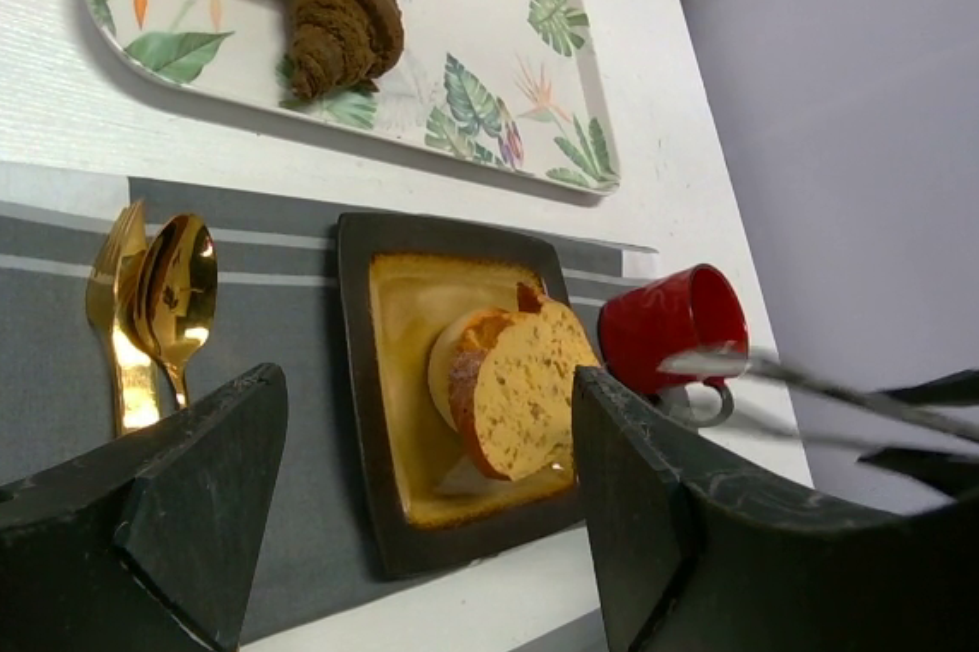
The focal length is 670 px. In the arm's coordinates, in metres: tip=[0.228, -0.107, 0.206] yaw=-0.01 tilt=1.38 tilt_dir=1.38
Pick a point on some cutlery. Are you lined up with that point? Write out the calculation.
Cutlery: at (112, 281)
Where the gripper would land if lowered straight down: (124, 480)
Offset right in the picture ≈ -0.025 m
Offset up in the picture ≈ 0.082 m
Picture right, in the arm's axes = (cos(yaw), sin(yaw)) = (cos(-0.01), sin(-0.01)) = (1.000, -0.010)
Picture up, in the arm's axes = (-sin(yaw), cos(yaw)) = (0.010, 1.000)
Move = offset right × picture right + offset up × picture up = -0.025 × (1.000, -0.010) + 0.082 × (0.010, 1.000) = (-0.024, 0.082) m
Target = tip + move = (0.228, -0.107) + (-0.024, 0.082) = (0.204, -0.025) m
Length of the move = √((-0.024)² + 0.082²) = 0.085 m
Lined up (within 0.02 m)? 0.085 ≥ 0.02, so no
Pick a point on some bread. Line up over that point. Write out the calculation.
Bread: at (504, 365)
Where the gripper would land if lowered straight down: (124, 480)
Offset right in the picture ≈ 0.157 m
Offset up in the picture ≈ 0.071 m
Picture right, in the arm's axes = (cos(yaw), sin(yaw)) = (cos(-0.01), sin(-0.01)) = (1.000, -0.010)
Picture up, in the arm's axes = (-sin(yaw), cos(yaw)) = (0.010, 1.000)
Move = offset right × picture right + offset up × picture up = 0.157 × (1.000, -0.010) + 0.071 × (0.010, 1.000) = (0.158, 0.069) m
Target = tip + move = (0.228, -0.107) + (0.158, 0.069) = (0.386, -0.038) m
Length of the move = √(0.158² + 0.069²) = 0.172 m
Lined up to begin with (within 0.02 m)? 0.172 ≥ 0.02, so no
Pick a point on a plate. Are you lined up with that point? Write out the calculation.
Plate: at (492, 88)
Where the gripper would land if lowered straight down: (124, 480)
Offset right in the picture ≈ 0.210 m
Offset up in the picture ≈ 0.326 m
Picture right, in the arm's axes = (cos(yaw), sin(yaw)) = (cos(-0.01), sin(-0.01)) = (1.000, -0.010)
Picture up, in the arm's axes = (-sin(yaw), cos(yaw)) = (0.010, 1.000)
Move = offset right × picture right + offset up × picture up = 0.210 × (1.000, -0.010) + 0.326 × (0.010, 1.000) = (0.213, 0.324) m
Target = tip + move = (0.228, -0.107) + (0.213, 0.324) = (0.441, 0.217) m
Length of the move = √(0.213² + 0.324²) = 0.388 m
Lined up (within 0.02 m)? 0.388 ≥ 0.02, so no
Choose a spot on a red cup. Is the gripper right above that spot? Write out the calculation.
Red cup: at (690, 310)
Where the gripper would land if lowered straight down: (124, 480)
Offset right in the picture ≈ 0.334 m
Offset up in the picture ≈ 0.148 m
Picture right, in the arm's axes = (cos(yaw), sin(yaw)) = (cos(-0.01), sin(-0.01)) = (1.000, -0.010)
Picture up, in the arm's axes = (-sin(yaw), cos(yaw)) = (0.010, 1.000)
Move = offset right × picture right + offset up × picture up = 0.334 × (1.000, -0.010) + 0.148 × (0.010, 1.000) = (0.335, 0.145) m
Target = tip + move = (0.228, -0.107) + (0.335, 0.145) = (0.563, 0.038) m
Length of the move = √(0.335² + 0.145²) = 0.365 m
Lined up (within 0.02 m)? 0.365 ≥ 0.02, so no
